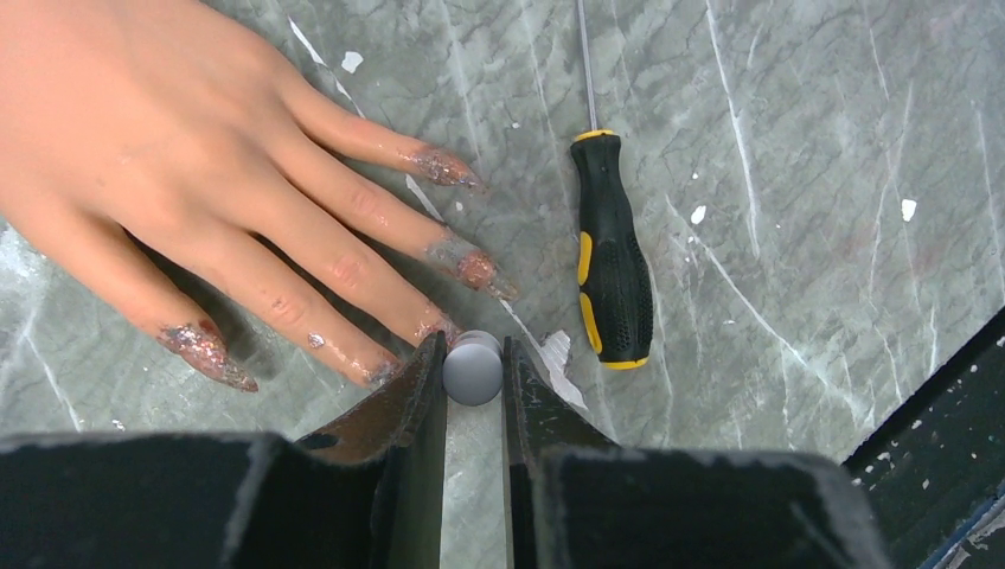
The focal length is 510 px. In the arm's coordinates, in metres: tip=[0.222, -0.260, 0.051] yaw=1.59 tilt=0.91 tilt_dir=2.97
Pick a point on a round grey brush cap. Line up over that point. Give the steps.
Round grey brush cap: pixel (473, 370)
Going straight down, the gripper lands at: (480, 347)
Gap right in the picture ≈ -0.006 m
Gap up in the picture ≈ -0.002 m
Picture right, in the arm's axes = (cos(yaw), sin(yaw)) = (cos(1.59), sin(1.59)) = (-0.019, 1.000)
Picture up, in the arm's axes = (-sin(yaw), cos(yaw)) = (-1.000, -0.019)
Move = gap right × picture right + gap up × picture up = -0.006 × (-0.019, 1.000) + (-0.002) × (-1.000, -0.019) = (0.002, -0.006) m
Goal = tip + move = (0.222, -0.260) + (0.002, -0.006) = (0.224, -0.266) m
Length of the move = √(0.002² + (-0.006)²) = 0.006 m
Lined up before moving (within 0.02 m)? 0.006 < 0.02, so yes
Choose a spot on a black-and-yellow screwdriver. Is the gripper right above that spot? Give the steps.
Black-and-yellow screwdriver: pixel (610, 267)
Going straight down, the gripper lands at: (480, 347)
Gap right in the picture ≈ 0.048 m
Gap up in the picture ≈ 0.025 m
Picture right, in the arm's axes = (cos(yaw), sin(yaw)) = (cos(1.59), sin(1.59)) = (-0.019, 1.000)
Picture up, in the arm's axes = (-sin(yaw), cos(yaw)) = (-1.000, -0.019)
Move = gap right × picture right + gap up × picture up = 0.048 × (-0.019, 1.000) + 0.025 × (-1.000, -0.019) = (-0.026, 0.048) m
Goal = tip + move = (0.222, -0.260) + (-0.026, 0.048) = (0.196, -0.212) m
Length of the move = √((-0.026)² + 0.048²) = 0.055 m
Lined up (within 0.02 m)? 0.055 ≥ 0.02, so no
